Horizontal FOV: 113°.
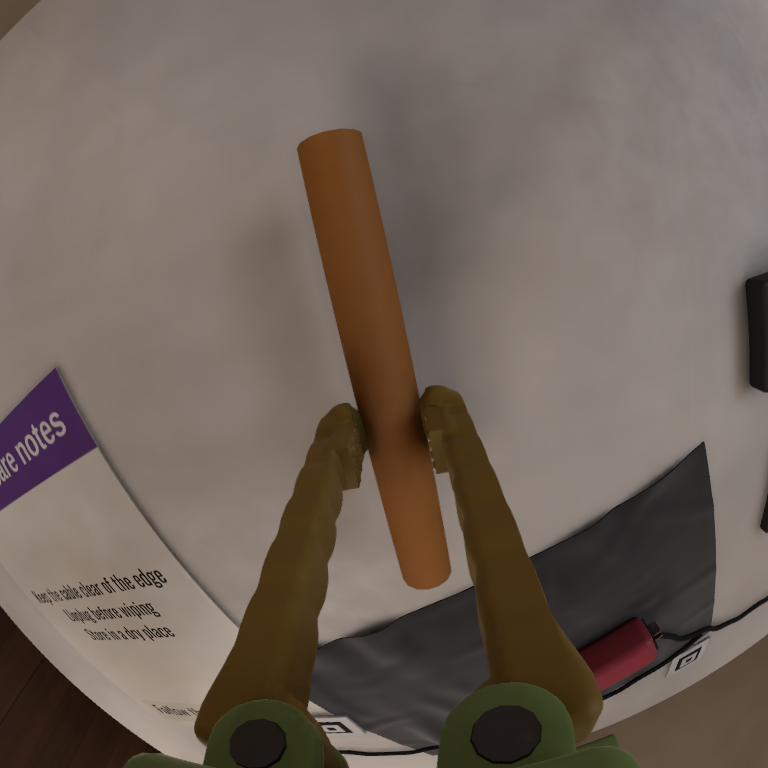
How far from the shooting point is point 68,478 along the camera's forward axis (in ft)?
0.822

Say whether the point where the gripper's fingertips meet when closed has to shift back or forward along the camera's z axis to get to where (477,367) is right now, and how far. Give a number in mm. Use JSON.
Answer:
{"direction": "forward", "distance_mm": 49}

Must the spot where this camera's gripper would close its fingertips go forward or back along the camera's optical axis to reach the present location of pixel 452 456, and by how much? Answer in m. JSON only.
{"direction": "back", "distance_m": 0.055}

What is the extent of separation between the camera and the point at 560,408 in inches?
9.01

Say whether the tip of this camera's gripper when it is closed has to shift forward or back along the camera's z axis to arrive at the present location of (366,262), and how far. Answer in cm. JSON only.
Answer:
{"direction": "back", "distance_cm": 3.1}

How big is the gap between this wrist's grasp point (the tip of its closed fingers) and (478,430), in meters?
0.082

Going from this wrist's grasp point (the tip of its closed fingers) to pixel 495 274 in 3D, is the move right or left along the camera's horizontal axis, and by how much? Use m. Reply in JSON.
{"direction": "right", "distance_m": 0.058}

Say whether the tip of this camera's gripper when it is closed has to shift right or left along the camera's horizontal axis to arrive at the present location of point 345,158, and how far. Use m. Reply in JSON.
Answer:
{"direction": "left", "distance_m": 0.019}

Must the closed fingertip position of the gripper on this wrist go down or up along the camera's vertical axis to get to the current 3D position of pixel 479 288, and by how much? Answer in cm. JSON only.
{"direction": "up", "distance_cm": 7.1}

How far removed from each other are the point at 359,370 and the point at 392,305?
29 mm

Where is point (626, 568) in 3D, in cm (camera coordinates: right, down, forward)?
(21.2, 16.2, 26.9)

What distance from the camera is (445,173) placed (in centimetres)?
19.0

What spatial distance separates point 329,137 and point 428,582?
211 millimetres

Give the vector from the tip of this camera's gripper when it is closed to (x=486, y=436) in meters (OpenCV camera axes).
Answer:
(0.060, 0.015, 0.062)

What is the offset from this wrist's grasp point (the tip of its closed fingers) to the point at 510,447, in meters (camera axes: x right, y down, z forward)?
(0.076, 0.023, 0.064)

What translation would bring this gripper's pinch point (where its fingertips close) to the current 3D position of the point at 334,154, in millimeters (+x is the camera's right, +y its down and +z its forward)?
(-23, -104, -43)

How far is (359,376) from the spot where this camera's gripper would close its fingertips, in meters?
0.029

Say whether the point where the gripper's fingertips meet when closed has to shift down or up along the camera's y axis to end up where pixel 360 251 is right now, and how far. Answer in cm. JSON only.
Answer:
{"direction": "up", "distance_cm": 6.7}

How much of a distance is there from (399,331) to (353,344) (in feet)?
0.062

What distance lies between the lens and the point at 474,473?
4.09 inches
